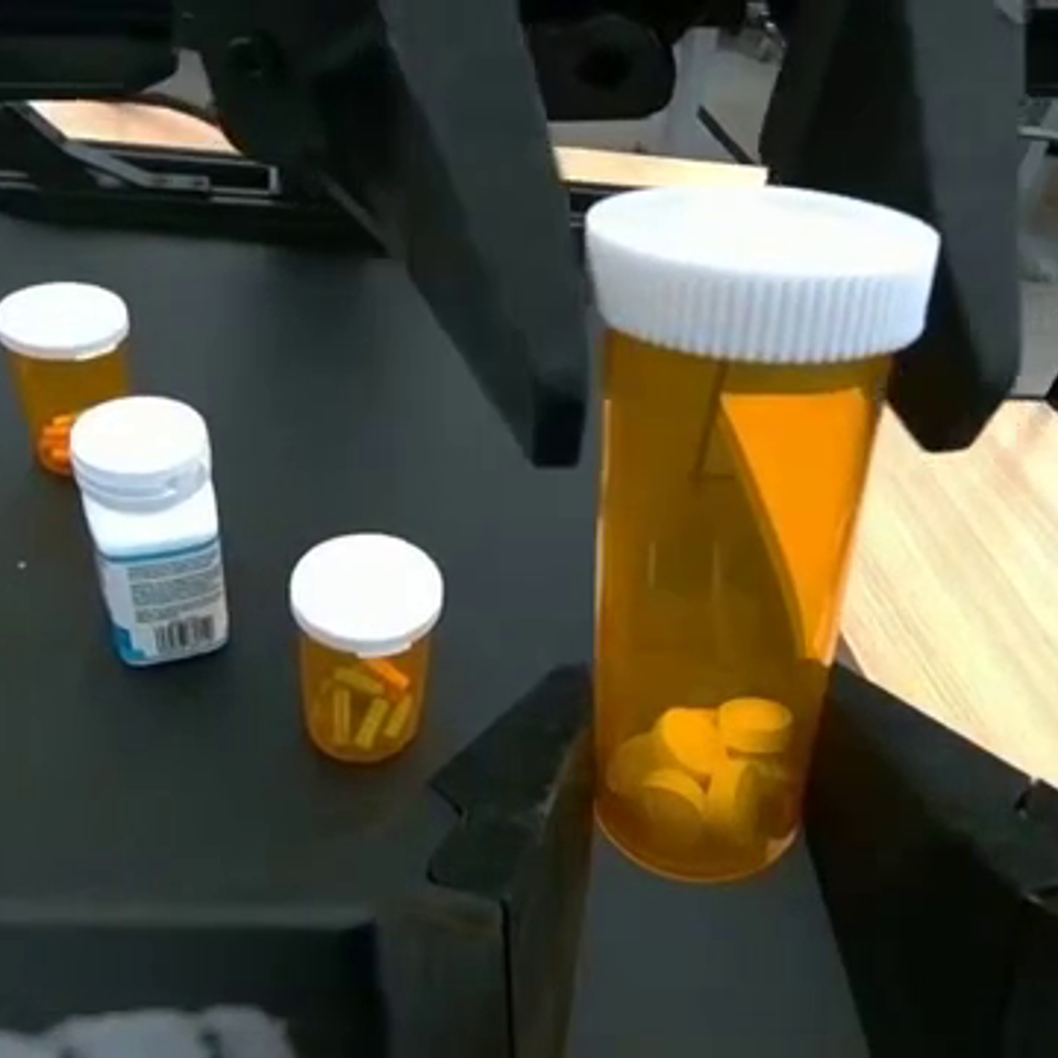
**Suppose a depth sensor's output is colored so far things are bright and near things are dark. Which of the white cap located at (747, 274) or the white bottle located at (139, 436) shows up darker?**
The white cap.

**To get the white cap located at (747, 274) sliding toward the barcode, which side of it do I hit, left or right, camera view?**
Right.

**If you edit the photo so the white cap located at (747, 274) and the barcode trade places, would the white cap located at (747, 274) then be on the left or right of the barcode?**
Left.

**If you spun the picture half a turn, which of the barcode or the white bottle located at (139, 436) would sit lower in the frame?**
The white bottle.

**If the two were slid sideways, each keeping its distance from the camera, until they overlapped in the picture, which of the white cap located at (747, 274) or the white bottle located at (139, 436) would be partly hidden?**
The white bottle.

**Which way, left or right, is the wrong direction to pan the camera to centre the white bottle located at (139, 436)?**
Right.

